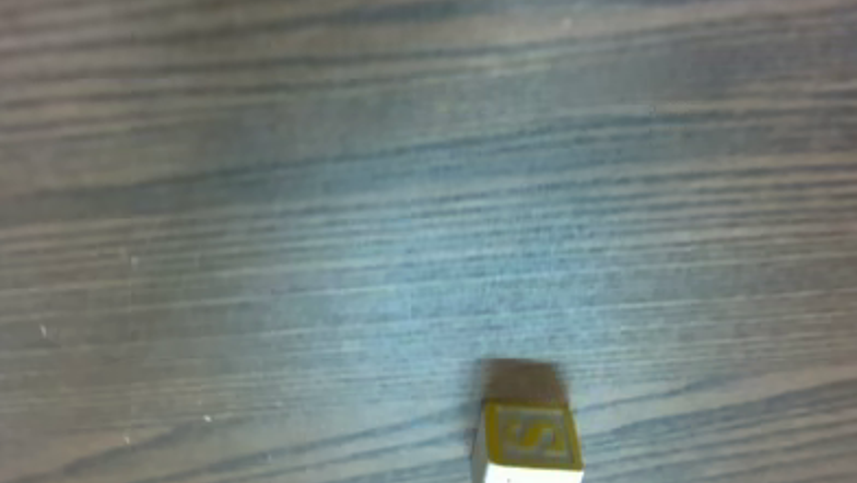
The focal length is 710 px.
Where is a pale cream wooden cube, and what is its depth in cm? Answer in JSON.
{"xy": [530, 470], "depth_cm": 21.4}
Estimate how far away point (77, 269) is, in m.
0.209
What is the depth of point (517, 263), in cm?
20.5
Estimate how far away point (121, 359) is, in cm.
22.9
